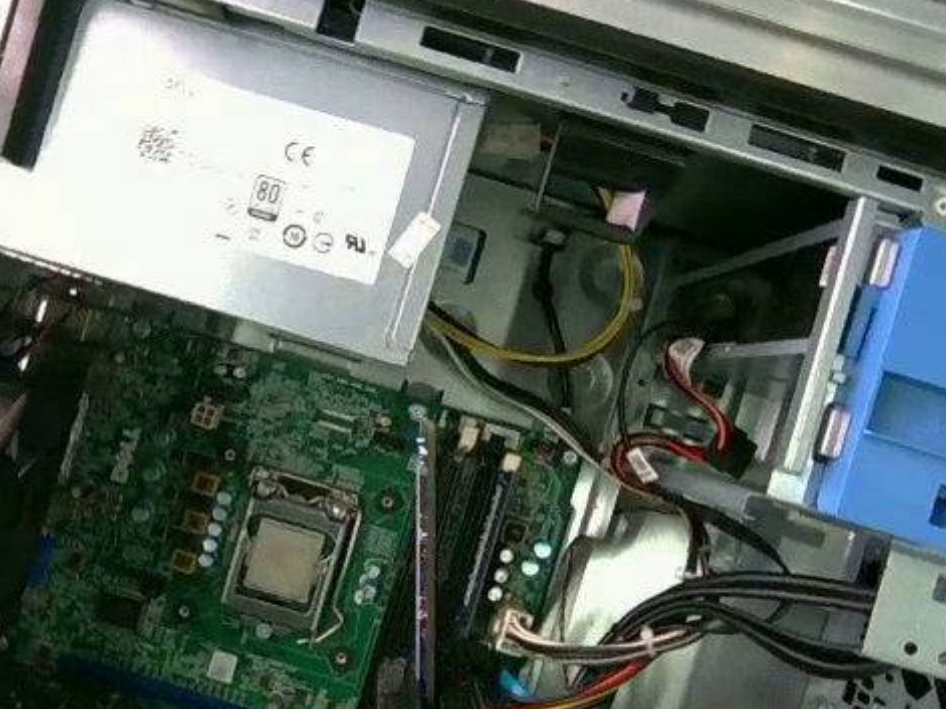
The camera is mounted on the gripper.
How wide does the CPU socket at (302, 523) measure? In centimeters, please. About 4.8 cm
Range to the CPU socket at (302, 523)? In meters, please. About 0.359 m
